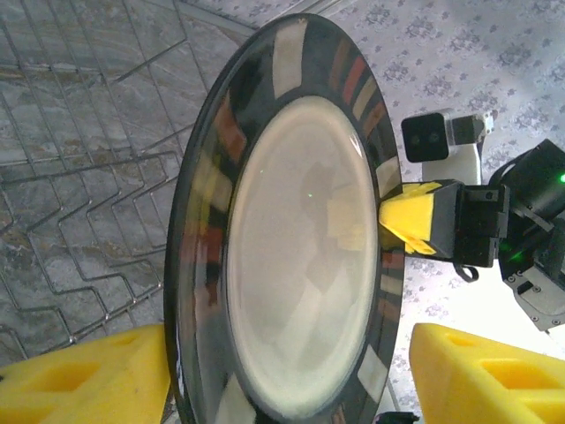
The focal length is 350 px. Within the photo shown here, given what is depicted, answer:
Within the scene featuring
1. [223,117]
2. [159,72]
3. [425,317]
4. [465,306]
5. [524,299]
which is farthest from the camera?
[425,317]

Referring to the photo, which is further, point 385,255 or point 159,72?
point 159,72

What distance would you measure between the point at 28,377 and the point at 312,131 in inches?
5.42

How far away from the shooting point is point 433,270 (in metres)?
0.757

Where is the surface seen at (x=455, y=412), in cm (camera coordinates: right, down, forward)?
(3.4, 4.0, 6.9)

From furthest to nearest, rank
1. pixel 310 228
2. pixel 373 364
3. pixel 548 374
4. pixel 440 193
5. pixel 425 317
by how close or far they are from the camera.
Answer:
pixel 425 317, pixel 440 193, pixel 373 364, pixel 310 228, pixel 548 374

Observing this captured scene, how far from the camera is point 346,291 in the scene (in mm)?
212

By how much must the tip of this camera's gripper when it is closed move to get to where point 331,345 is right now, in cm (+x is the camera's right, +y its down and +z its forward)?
(2.4, 3.9, 9.9)

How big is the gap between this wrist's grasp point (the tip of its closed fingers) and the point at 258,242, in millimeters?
47

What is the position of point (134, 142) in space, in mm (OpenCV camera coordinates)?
(-175, -80, 397)

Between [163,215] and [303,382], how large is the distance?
0.298 metres

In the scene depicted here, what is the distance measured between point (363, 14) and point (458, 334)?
75.8cm

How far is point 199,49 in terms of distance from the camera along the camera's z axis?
1.781 ft

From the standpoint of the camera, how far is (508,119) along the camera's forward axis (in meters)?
0.628

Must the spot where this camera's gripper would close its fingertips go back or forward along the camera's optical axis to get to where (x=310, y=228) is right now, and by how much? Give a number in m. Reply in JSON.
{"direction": "forward", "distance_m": 0.083}

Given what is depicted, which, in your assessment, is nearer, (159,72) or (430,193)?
(430,193)

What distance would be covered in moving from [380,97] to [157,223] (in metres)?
0.285

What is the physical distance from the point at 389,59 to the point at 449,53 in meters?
0.111

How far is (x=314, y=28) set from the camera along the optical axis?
0.139 metres

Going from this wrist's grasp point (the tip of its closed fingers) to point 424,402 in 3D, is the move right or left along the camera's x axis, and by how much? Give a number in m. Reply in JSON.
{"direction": "right", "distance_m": 0.032}

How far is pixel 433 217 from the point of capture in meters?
0.241

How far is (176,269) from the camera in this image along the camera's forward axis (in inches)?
3.22

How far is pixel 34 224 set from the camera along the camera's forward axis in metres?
0.290

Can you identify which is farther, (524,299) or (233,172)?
(524,299)

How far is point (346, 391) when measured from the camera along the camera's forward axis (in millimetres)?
193

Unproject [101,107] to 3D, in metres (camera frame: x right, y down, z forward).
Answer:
(-0.200, -0.113, 0.371)

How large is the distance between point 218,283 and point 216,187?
2.8cm
